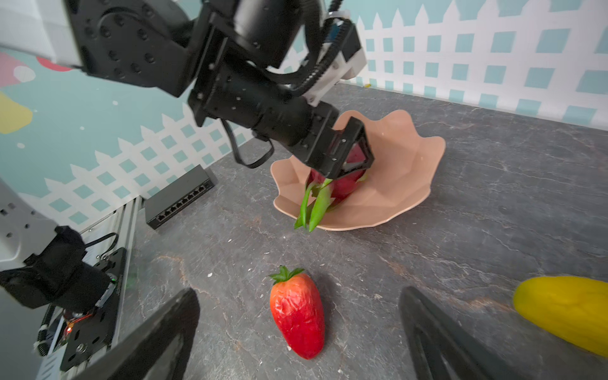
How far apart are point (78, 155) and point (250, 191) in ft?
1.486

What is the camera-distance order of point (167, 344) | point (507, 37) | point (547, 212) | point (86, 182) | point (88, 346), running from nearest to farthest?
point (167, 344)
point (547, 212)
point (88, 346)
point (507, 37)
point (86, 182)

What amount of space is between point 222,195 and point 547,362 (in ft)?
1.647

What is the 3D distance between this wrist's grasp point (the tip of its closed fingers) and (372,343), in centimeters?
17.6

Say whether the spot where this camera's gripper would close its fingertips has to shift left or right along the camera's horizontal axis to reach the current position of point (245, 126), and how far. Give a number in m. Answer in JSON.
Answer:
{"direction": "left", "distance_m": 0.053}

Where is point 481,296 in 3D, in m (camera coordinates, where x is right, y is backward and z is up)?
(0.182, -0.211, -0.108)

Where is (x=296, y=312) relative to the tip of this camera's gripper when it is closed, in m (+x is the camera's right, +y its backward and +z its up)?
(-0.001, -0.125, -0.077)

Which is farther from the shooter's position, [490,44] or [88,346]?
[490,44]

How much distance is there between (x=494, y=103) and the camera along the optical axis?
1.350 feet

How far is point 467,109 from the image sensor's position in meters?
0.403

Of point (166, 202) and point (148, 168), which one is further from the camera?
point (148, 168)

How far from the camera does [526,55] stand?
1.124 ft

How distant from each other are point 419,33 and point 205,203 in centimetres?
59.3

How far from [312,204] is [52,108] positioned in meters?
0.625

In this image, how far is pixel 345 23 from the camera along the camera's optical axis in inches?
7.43

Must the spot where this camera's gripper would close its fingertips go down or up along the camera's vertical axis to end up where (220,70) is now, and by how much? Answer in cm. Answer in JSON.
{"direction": "up", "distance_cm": 13.7}

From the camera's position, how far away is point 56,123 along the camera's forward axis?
0.486 m

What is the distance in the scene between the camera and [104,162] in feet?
1.831

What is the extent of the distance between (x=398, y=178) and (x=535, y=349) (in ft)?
0.670

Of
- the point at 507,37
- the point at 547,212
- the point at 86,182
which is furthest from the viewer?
the point at 86,182

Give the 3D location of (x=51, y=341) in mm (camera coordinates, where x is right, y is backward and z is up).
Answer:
(-412, -354, -251)

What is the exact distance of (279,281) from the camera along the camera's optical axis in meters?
0.250

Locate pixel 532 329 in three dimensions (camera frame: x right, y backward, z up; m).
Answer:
(0.203, -0.185, -0.121)

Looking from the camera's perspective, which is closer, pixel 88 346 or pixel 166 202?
pixel 88 346

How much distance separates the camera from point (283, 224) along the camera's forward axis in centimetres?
36.5

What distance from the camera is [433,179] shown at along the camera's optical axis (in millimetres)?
323

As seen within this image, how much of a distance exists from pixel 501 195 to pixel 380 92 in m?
0.376
